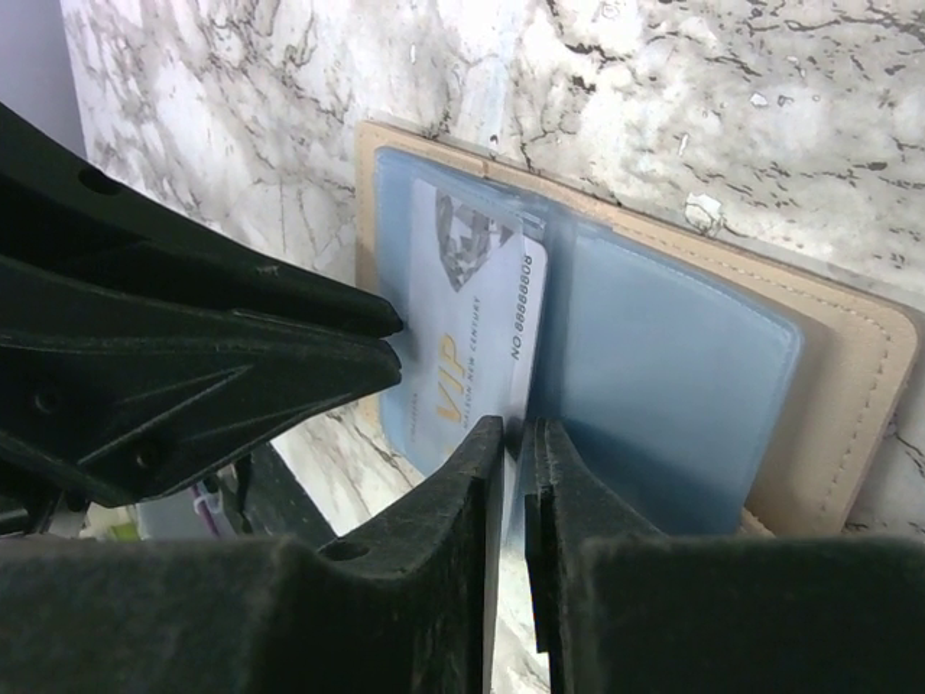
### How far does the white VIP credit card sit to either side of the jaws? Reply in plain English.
The left/right gap between the gripper fingers and the white VIP credit card measures 1.2 centimeters to the left.

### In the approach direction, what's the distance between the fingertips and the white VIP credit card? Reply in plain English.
The axial distance from the jaws to the white VIP credit card is 2.7 centimeters.

